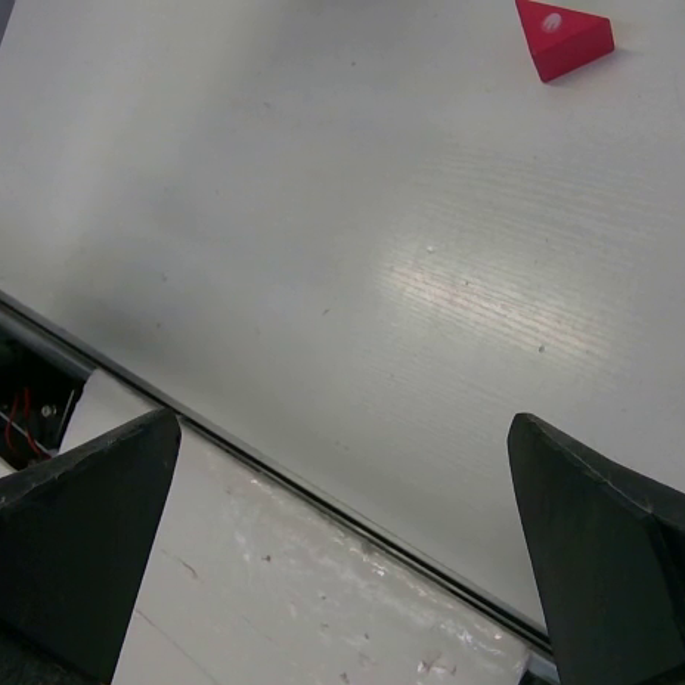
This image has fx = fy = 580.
[request] Please find the distance between the block at (x=567, y=40) and the gripper's fingertips. Give it in inches.
[reply] 10.7 inches
